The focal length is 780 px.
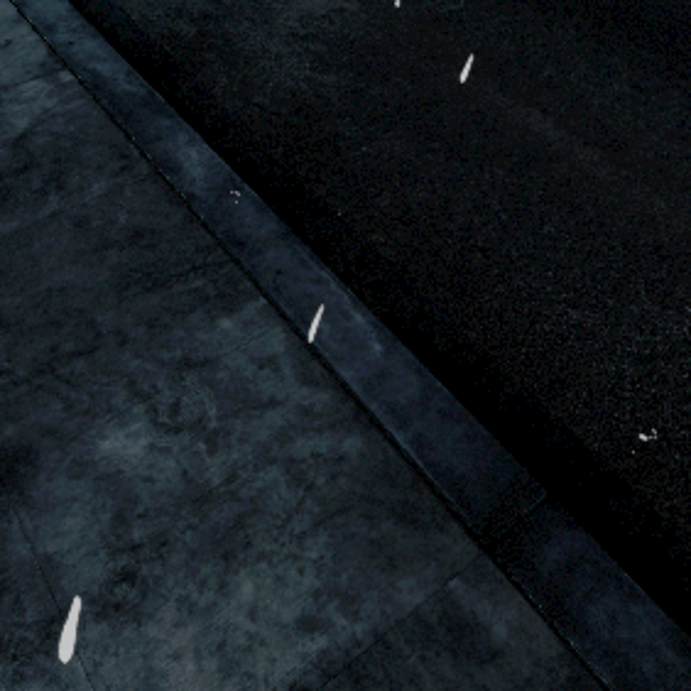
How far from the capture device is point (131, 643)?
2.74 m

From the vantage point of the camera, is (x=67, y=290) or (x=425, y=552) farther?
(x=67, y=290)

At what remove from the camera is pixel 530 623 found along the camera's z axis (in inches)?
110

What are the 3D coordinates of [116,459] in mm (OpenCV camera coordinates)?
(-865, 398, 3115)

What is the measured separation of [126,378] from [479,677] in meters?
1.70

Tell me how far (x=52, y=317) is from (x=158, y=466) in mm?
922

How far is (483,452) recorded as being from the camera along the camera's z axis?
10.3ft

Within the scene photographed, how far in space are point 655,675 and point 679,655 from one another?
0.11 metres

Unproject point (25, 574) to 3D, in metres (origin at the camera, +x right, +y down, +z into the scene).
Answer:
(-1.08, 0.73, 2.86)

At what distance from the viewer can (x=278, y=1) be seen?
5.78 m

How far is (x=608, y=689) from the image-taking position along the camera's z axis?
2.67 meters

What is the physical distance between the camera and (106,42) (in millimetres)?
4853

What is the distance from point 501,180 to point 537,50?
1.53 meters

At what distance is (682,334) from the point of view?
151 inches

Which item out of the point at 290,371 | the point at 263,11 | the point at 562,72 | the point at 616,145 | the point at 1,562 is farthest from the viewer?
the point at 263,11

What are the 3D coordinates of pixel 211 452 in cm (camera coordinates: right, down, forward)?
(-51, 37, 314)

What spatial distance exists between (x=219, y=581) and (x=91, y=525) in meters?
0.51

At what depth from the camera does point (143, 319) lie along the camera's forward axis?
351cm

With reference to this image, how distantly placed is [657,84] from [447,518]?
12.0 ft

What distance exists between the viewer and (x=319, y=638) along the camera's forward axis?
276 centimetres

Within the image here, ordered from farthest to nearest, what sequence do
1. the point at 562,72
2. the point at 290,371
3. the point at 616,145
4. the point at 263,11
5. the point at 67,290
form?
the point at 263,11 → the point at 562,72 → the point at 616,145 → the point at 67,290 → the point at 290,371

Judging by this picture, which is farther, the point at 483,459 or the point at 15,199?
the point at 15,199

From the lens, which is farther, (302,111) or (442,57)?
(442,57)
